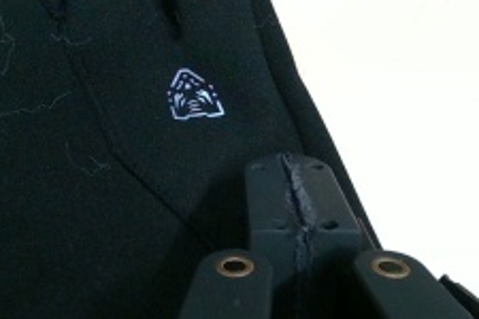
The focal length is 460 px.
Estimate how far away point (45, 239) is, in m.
0.092
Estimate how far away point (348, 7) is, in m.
0.159
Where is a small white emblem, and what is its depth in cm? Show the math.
Pixel: (194, 101)
Edges: (168, 96), (212, 91)
Size in the image = sqrt((212 - 168)**2 + (96 - 91)**2) = 44 px
Physical size ~ 1.1 cm
Distance = focal length * physical size / size in the image = 460 * 1.1 / 44 = 11.5 cm
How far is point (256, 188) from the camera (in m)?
0.091
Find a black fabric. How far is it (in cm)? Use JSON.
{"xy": [64, 64], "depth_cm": 11.0}
